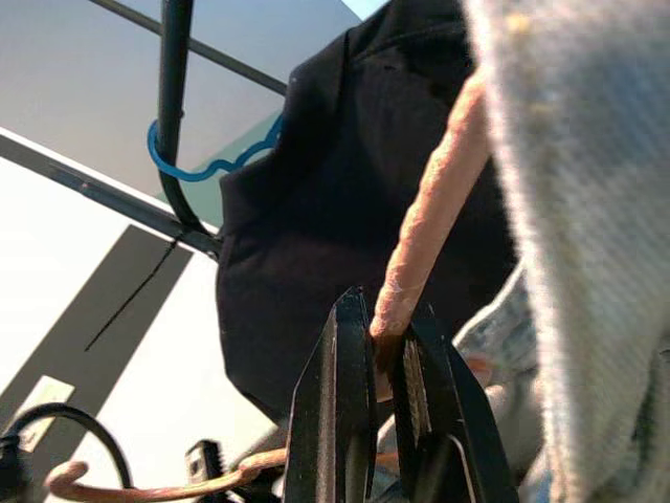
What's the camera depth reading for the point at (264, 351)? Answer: 36.2cm.
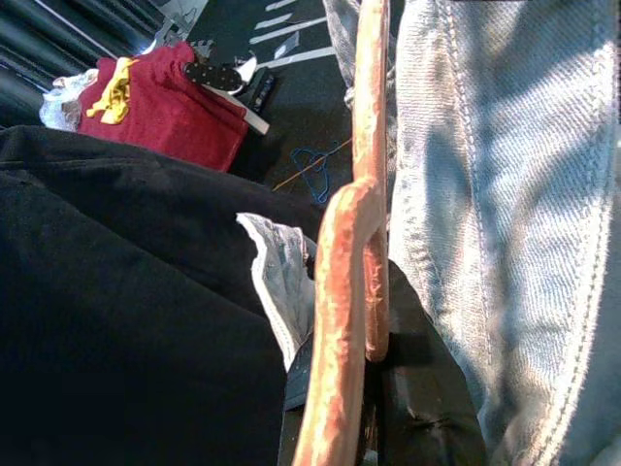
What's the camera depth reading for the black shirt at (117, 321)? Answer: 23.7cm.
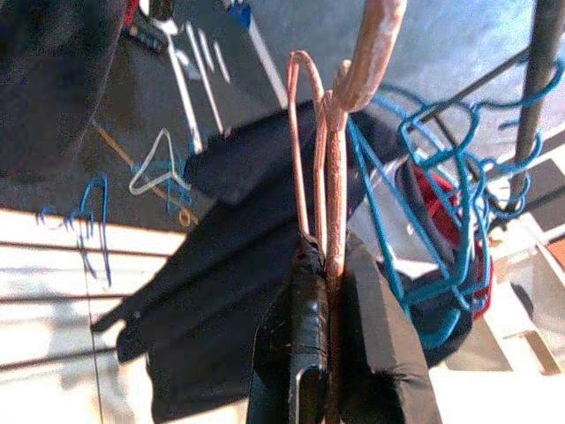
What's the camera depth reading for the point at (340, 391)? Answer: 6.8cm.
